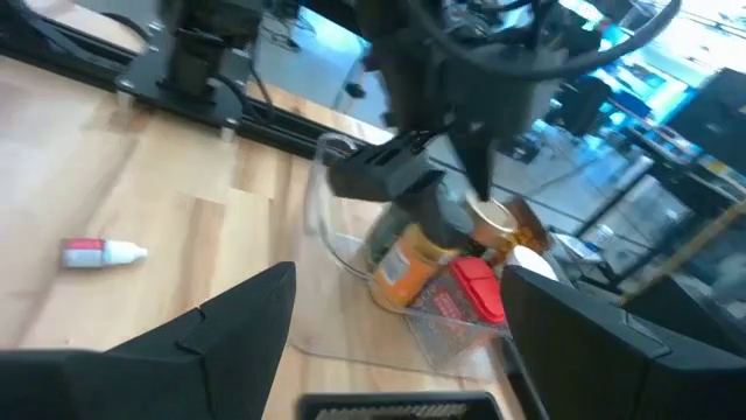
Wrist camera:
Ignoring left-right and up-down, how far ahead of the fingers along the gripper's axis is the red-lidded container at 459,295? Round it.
0.18 meters ahead.
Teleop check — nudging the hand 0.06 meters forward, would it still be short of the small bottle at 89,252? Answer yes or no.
Yes.
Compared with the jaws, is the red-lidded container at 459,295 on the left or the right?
Right.
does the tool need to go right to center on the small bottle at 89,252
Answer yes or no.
No.
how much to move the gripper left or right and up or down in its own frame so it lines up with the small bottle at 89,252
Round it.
The sideways and vertical offset from the gripper's axis to the small bottle at 89,252 is 0.20 meters to the left and 0.06 meters down.
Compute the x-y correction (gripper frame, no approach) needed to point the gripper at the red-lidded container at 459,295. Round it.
It's 0.06 meters to the right and 0.12 meters down in the gripper's frame.
